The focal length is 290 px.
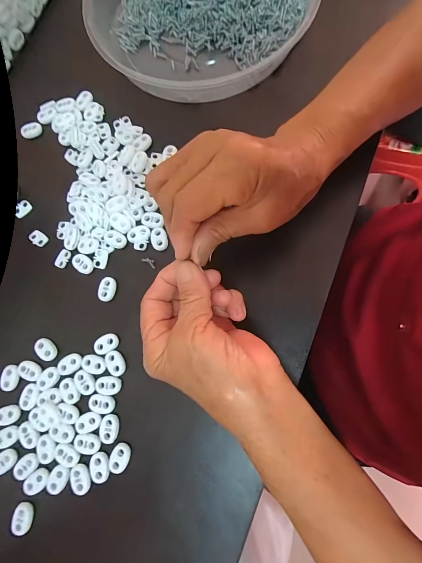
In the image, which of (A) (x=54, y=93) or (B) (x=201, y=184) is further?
(A) (x=54, y=93)

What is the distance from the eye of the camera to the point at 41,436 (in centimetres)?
24.6

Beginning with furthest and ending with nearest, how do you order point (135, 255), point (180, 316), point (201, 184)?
1. point (135, 255)
2. point (180, 316)
3. point (201, 184)

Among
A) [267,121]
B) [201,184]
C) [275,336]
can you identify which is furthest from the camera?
[267,121]

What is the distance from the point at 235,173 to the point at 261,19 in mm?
257

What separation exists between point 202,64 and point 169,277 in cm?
25.1

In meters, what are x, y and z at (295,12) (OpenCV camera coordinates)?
(0.085, -0.271, 0.288)

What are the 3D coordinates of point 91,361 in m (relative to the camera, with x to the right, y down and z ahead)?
(-0.106, 0.071, 0.255)

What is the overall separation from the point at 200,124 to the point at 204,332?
223 millimetres

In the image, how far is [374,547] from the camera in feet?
0.551

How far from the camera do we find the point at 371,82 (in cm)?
19.3

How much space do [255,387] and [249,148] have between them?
0.434 ft

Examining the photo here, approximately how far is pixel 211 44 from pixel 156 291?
0.282 meters

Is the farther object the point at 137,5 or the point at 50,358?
the point at 137,5

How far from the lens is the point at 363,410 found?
28.3cm

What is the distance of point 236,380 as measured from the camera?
164 millimetres

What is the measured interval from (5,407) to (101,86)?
0.417 metres

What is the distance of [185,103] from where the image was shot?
11.70 inches

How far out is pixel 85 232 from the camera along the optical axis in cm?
27.8

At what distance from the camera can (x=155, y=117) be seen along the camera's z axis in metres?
0.299

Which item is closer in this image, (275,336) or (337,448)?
(337,448)

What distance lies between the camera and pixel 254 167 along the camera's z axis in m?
0.152

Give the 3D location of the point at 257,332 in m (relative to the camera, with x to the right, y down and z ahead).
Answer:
(0.039, 0.043, 0.242)
